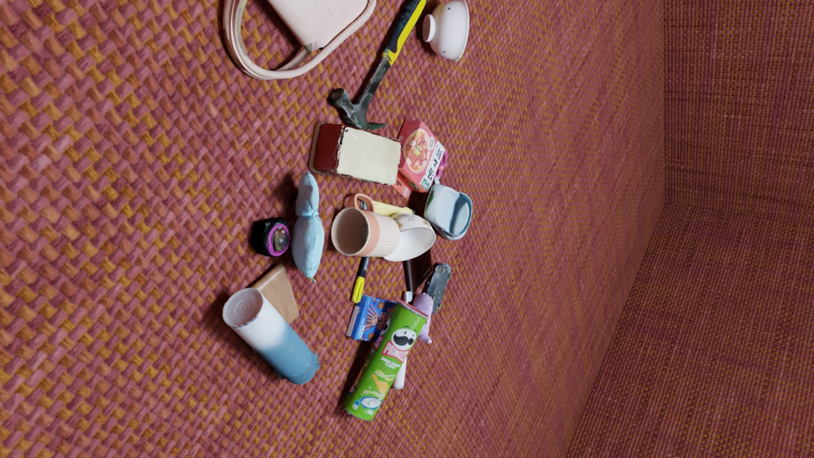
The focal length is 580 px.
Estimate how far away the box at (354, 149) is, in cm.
99.2
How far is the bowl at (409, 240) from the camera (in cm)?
114.1
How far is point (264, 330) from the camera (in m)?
0.864
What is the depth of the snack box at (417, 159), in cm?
115.9
